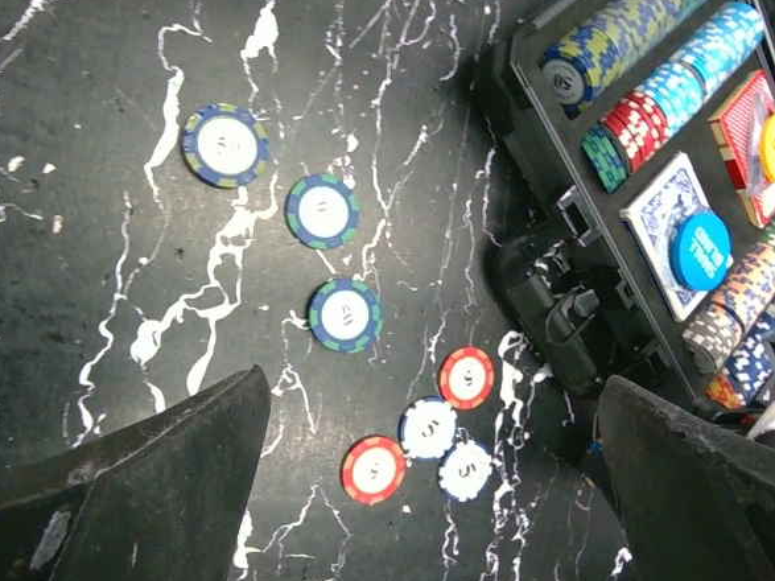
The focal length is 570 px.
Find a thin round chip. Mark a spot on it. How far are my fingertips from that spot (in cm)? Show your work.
Where the fingertips would meet: pixel (429, 384), depth ≈ 14.9 cm
Thin round chip: pixel (372, 469), depth ≈ 33.4 cm
Forward = object depth - fingertip depth = 33.4 - 14.9 = 18.5 cm
Right of the fingertips ≈ -3.6 cm
Down from the fingertips ≈ 7.2 cm
Distance = √(forward² + right² + down²) = √(18.5² + (-3.6)² + 7.2²) = 20.2 cm
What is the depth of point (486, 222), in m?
0.363
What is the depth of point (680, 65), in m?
0.353
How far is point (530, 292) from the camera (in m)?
0.359
